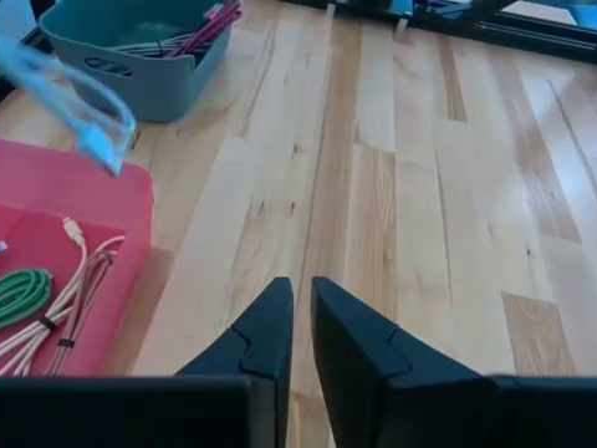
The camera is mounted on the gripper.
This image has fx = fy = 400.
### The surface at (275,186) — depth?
Approximately 37.1cm.

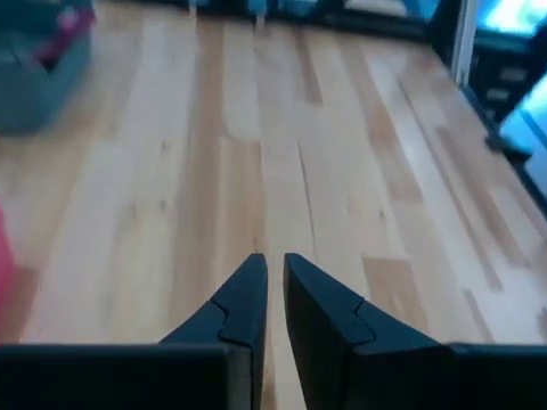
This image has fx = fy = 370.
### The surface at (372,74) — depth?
Approximately 56.0cm.

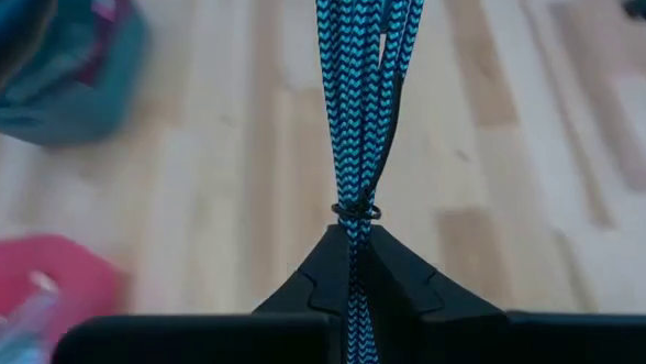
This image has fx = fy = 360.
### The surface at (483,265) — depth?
Approximately 27.1cm.

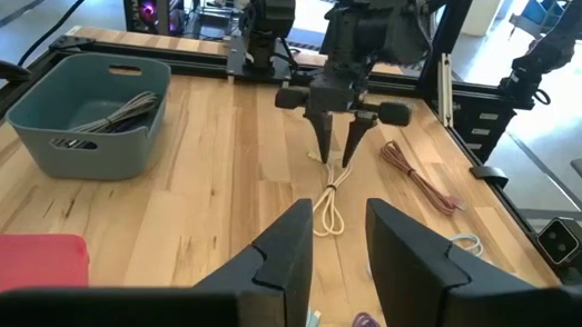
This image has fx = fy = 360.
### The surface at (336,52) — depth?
Approximately 45.2cm.

